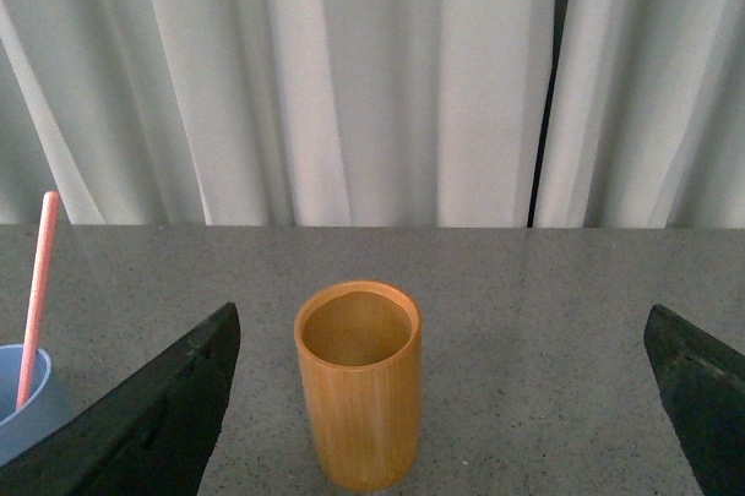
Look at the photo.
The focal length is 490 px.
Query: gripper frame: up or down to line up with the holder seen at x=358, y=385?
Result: down
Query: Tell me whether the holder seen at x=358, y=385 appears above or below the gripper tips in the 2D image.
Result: below
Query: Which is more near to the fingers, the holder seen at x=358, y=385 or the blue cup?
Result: holder
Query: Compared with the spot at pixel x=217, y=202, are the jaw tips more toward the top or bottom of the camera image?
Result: bottom
